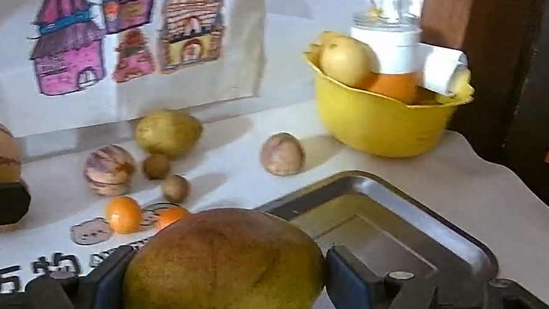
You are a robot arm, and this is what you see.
Would you mind estimating how wide the tan round fruit @ (281,153) is?
[1] 0.049 m [2] 0.023 m
Answer: [1] 0.049 m
How about the small striped melon @ (112,172), does it exceed 0.07 m across?
[1] No [2] Yes
Answer: [1] No
